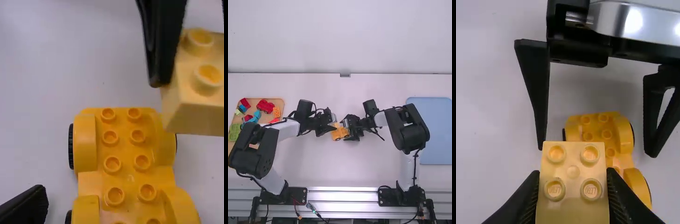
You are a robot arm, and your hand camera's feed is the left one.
Prompt: In the wrist image, what vertical offset does the pale yellow block at (220, 119) have from the end effector's pointing axis (cm)? Return JSON. Use signs: + is down.
Response: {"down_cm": -4.6}

Prompt: Work out how far left or right the pale yellow block at (220, 119) is from the claw. Give it in cm. Return JSON. Count right as positive.
Response: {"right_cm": 2.6}

